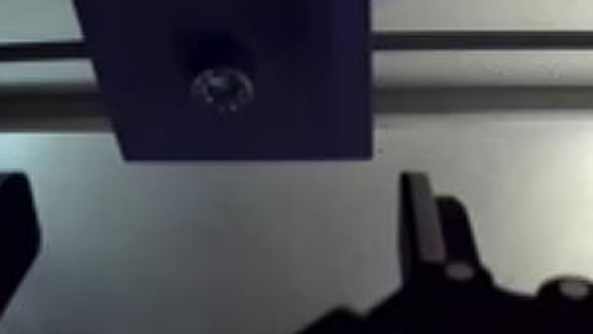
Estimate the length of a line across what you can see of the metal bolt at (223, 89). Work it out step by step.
Actual size ≈ 1.6 cm
Opposite edges: (190, 89), (254, 89)
Size in the image = 254 − 190 = 64 px
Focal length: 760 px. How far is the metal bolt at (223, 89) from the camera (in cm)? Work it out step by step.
Depth = focal length × actual size ÷ size in the image = 760 × 1.6 ÷ 64 = 19.0 cm
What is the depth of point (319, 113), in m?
0.205
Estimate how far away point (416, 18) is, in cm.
27.0
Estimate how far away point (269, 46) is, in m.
0.190
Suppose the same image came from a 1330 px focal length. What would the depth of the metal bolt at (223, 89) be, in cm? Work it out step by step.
Depth = focal length × actual size ÷ size in the image = 1330 × 1.6 ÷ 64 = 33.2 cm
